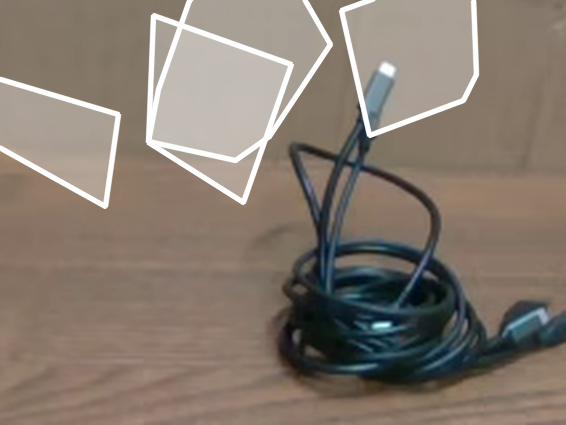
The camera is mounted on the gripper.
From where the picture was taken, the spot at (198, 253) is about 50 cm away.
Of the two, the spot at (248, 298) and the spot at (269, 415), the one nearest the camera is the spot at (269, 415).
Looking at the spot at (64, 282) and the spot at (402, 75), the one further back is the spot at (402, 75).
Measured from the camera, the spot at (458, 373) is 42 cm away.
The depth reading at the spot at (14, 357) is 39 cm.
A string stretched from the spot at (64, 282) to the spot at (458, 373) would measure 21 cm.
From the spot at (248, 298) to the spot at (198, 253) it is 5 cm.
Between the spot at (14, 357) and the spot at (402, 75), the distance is 35 cm.
